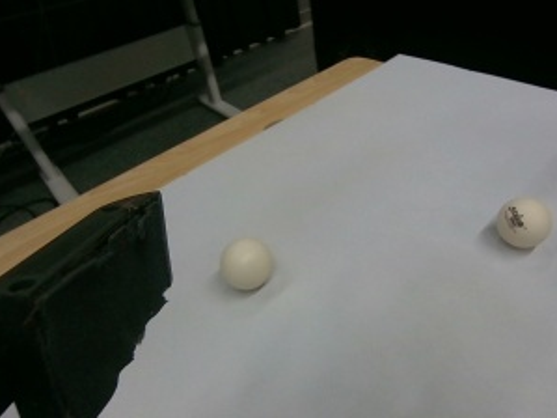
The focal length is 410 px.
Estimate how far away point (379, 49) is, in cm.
141.3
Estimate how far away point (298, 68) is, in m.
2.228
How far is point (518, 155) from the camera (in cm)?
42.1
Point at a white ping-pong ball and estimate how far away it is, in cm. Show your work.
Position in the image: (526, 215)
Edges: (524, 198), (524, 247)
Apparent span = 247 - 198 = 49 px
Actual span: about 3.7 cm
Distance from the camera = focal length * actual span / apparent span = 410 * 3.7 / 49 = 31.0 cm
